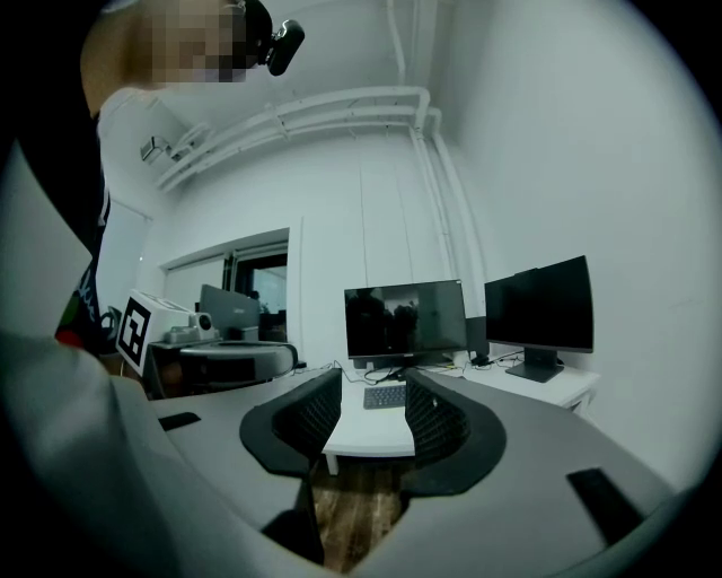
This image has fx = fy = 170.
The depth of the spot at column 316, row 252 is 118 cm.
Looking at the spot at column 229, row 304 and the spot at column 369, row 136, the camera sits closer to the spot at column 229, row 304.
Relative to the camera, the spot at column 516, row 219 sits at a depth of 85 cm.
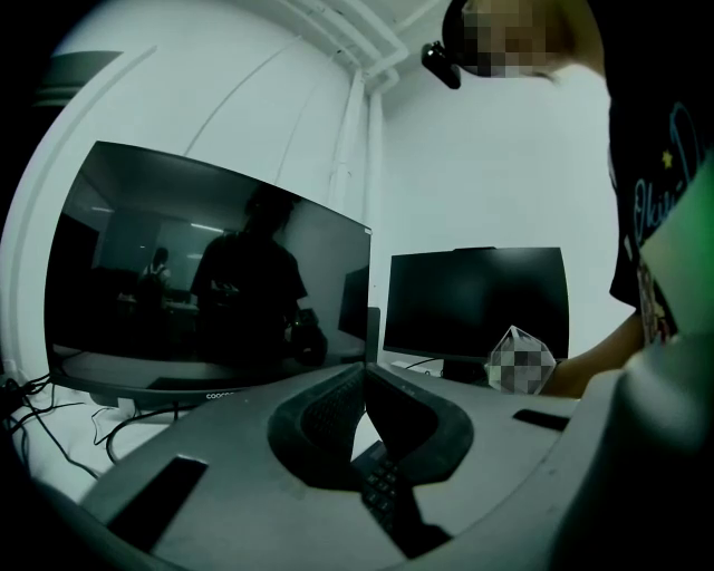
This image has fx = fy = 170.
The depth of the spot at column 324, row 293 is 33 cm.
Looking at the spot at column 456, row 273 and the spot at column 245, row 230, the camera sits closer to the spot at column 245, row 230.
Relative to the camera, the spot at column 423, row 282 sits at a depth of 50 cm.
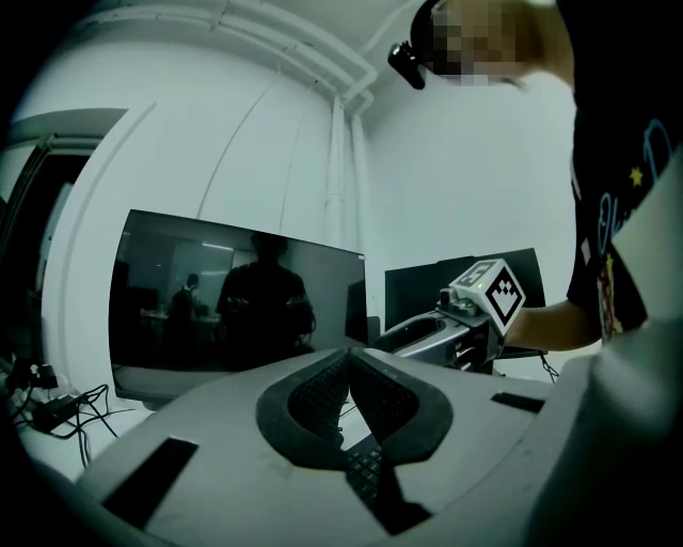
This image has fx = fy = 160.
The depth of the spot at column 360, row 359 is 9 cm.
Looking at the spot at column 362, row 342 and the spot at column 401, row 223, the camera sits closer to the spot at column 362, row 342.
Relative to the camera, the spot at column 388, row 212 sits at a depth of 105 cm.
